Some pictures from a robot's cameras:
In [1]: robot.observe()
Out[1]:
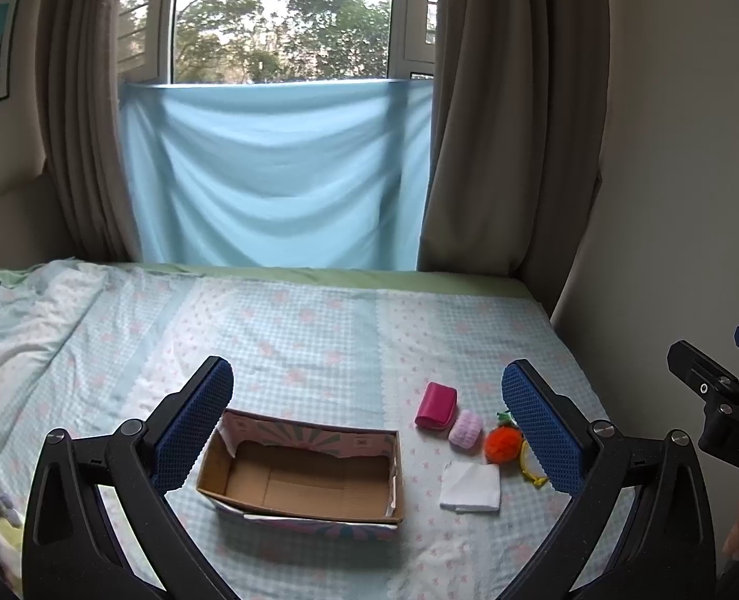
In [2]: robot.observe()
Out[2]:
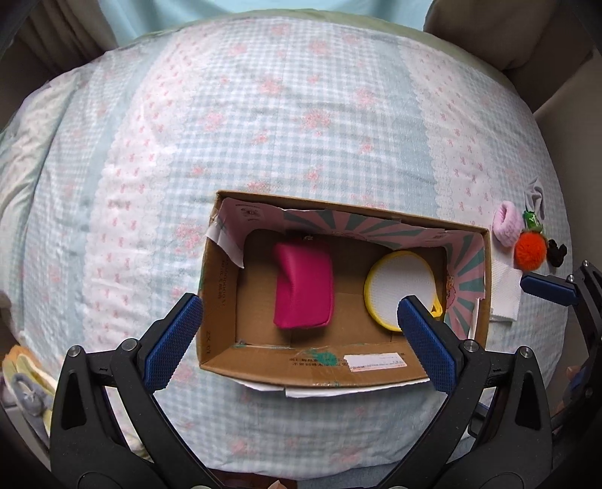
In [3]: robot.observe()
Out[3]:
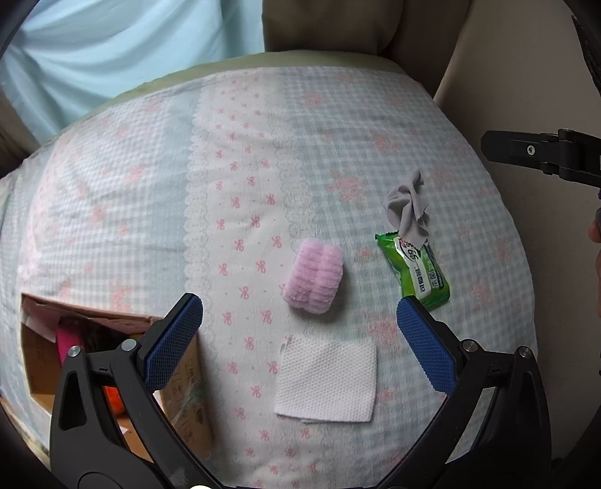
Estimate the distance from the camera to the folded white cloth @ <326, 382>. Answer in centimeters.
22.0
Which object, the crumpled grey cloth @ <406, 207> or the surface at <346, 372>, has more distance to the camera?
crumpled grey cloth @ <406, 207>
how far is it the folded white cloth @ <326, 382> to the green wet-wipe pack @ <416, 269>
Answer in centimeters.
16.5
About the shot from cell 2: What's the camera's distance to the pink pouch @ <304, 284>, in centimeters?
24.8
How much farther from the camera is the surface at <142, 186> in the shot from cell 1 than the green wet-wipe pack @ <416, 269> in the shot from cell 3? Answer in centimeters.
82.3
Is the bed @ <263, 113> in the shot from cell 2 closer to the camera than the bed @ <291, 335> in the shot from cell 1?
yes
